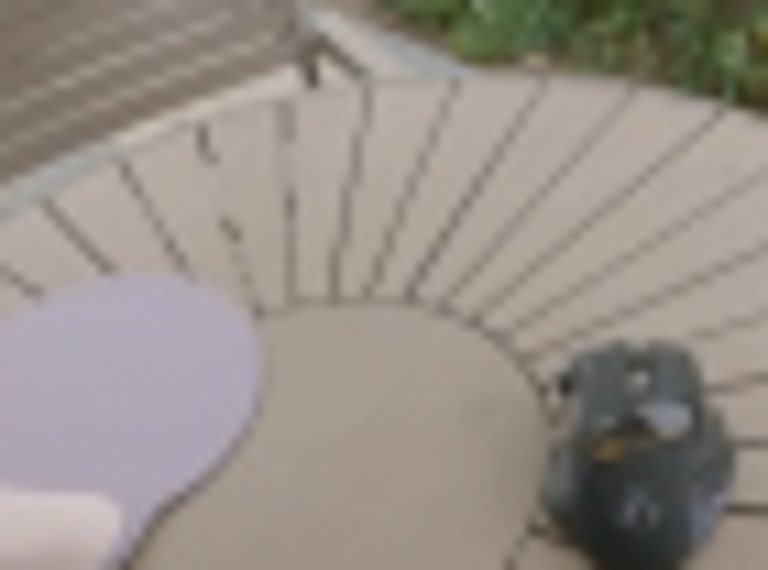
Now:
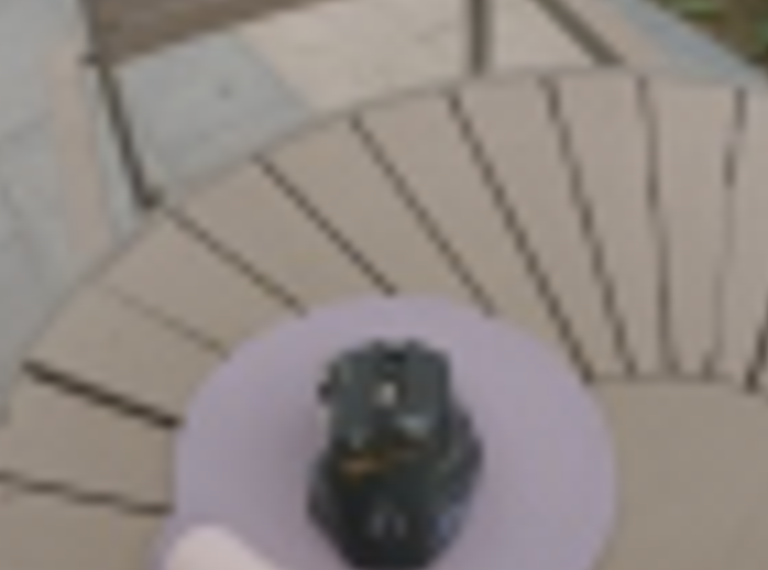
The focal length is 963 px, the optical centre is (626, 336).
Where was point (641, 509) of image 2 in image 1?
[280, 409]
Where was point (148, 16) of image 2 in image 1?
[21, 139]
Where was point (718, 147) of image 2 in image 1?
[424, 127]
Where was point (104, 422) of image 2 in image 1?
out of view
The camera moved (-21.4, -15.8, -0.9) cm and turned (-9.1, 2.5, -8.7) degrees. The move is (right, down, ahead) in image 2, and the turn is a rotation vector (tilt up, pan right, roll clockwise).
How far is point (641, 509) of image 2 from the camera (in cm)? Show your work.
Match in image 1: (280, 409)
Lens distortion: too large to triangulate
Depth by eye ≈ 49.3 cm
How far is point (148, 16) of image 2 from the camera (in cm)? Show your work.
Match in image 1: (21, 139)
Lens distortion: too large to triangulate
Depth by eye ≈ 91.9 cm
